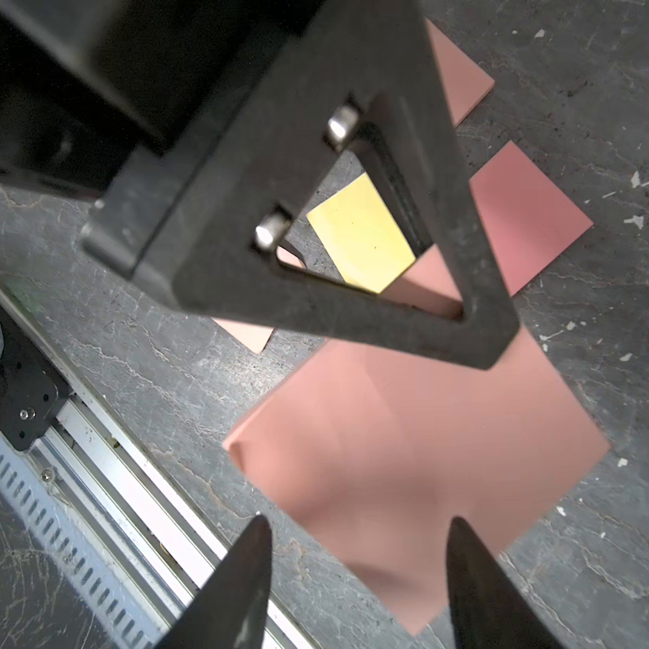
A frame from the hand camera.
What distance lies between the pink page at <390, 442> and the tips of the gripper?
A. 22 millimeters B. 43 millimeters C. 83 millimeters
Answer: A. 22 millimeters
